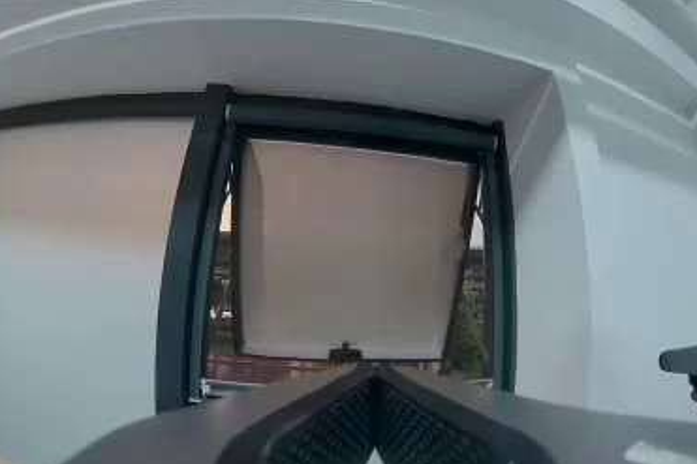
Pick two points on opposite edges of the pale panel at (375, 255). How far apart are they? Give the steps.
Physical size ≈ 82.0 cm
Edge pixels: (238, 246), (461, 261)
Size in the image = √((461 − 238)² + (261 − 246)²) = 224 px
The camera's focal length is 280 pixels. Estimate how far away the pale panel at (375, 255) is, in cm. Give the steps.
Distance from the camera = focal length × physical size ÷ size in the image = 280 × 82.0 ÷ 224 = 102.5 cm
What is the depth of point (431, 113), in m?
0.899
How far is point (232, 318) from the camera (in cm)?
95.6
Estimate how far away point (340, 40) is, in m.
0.619
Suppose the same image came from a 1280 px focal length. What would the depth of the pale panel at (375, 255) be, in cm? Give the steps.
Distance from the camera = focal length × physical size ÷ size in the image = 1280 × 82.0 ÷ 224 = 468.6 cm
